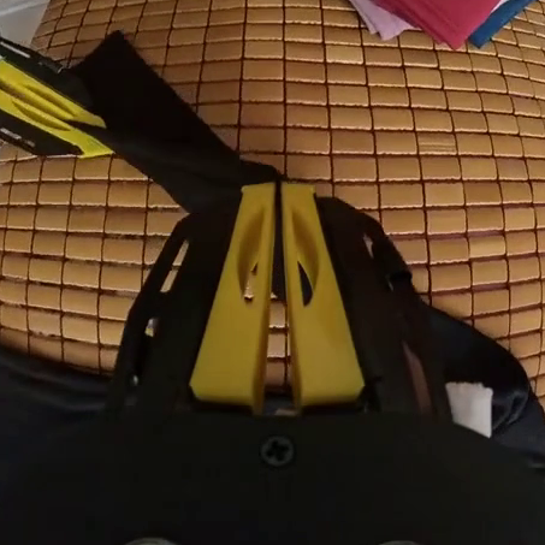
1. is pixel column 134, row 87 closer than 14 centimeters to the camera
No.
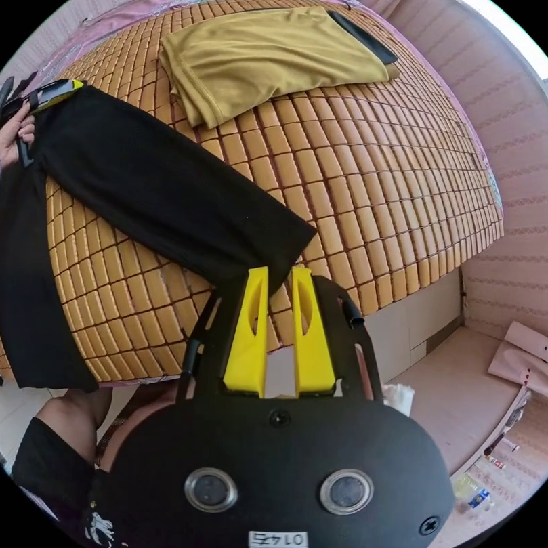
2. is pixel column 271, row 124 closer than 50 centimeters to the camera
Yes.
